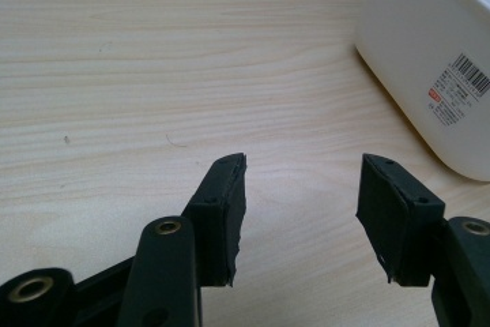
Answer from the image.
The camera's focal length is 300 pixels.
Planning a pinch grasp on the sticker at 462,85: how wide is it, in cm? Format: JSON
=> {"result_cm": 3.3}
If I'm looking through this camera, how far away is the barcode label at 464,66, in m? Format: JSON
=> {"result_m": 0.153}
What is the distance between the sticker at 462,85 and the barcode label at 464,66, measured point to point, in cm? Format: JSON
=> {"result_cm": 1.0}
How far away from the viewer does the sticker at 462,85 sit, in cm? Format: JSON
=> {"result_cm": 15.7}
